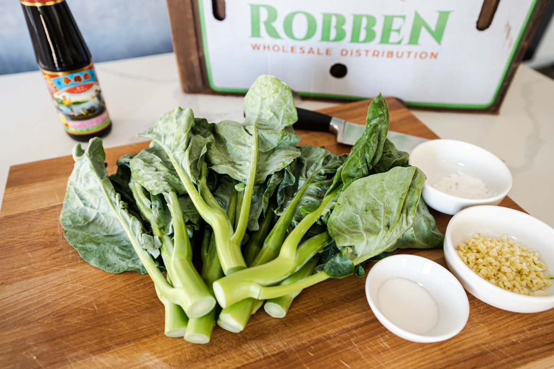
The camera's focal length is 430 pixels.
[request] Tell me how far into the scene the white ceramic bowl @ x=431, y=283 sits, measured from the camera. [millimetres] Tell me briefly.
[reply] From the viewpoint of this photo, the white ceramic bowl @ x=431, y=283 is 337 mm away.
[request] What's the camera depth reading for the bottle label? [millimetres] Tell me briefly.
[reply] The range from the camera to the bottle label is 448 mm.
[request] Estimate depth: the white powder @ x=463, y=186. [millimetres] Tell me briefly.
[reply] From the viewpoint of this photo, the white powder @ x=463, y=186 is 399 mm away.
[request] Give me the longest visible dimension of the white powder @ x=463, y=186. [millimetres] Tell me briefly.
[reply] The estimated length of the white powder @ x=463, y=186 is 58 mm.
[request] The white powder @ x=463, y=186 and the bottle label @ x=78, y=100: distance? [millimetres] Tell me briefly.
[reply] The estimated distance from the bottle label @ x=78, y=100 to the white powder @ x=463, y=186 is 389 mm.
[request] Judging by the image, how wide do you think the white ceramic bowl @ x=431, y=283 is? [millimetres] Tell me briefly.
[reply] Side to side, the width of the white ceramic bowl @ x=431, y=283 is about 82 mm.
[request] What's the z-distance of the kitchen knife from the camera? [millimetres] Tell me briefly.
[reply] In camera coordinates, the kitchen knife has a depth of 478 mm.
